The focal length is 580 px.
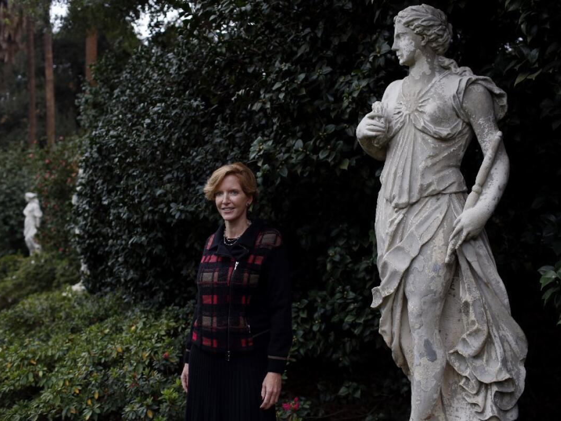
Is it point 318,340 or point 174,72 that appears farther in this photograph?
point 174,72

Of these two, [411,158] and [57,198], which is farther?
[57,198]

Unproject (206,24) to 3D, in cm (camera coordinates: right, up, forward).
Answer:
(-76, 189, 593)

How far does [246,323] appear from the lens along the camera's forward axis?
2.99 metres

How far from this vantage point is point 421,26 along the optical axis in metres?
2.71

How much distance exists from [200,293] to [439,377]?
129cm

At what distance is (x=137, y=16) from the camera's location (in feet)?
28.5

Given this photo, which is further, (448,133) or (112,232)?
(112,232)

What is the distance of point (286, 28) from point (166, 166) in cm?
208

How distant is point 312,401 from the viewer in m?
5.09

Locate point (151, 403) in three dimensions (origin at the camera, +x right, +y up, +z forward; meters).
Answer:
(-0.98, -1.48, 4.46)

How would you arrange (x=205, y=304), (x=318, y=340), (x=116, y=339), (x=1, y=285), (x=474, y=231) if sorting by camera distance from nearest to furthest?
(x=474, y=231), (x=205, y=304), (x=318, y=340), (x=116, y=339), (x=1, y=285)

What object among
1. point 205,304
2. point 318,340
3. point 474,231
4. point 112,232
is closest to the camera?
point 474,231

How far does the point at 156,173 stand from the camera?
20.2ft

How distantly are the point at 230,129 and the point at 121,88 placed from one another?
2650mm

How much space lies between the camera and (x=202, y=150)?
18.5 ft

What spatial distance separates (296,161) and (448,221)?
1845 mm

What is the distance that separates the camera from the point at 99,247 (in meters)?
7.92

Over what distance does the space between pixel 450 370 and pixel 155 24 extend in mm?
6084

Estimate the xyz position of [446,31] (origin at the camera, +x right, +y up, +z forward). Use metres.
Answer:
(0.79, 0.85, 2.77)

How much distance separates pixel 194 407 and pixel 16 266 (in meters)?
11.7

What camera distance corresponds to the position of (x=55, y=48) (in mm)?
25049

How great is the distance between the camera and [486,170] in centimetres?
258
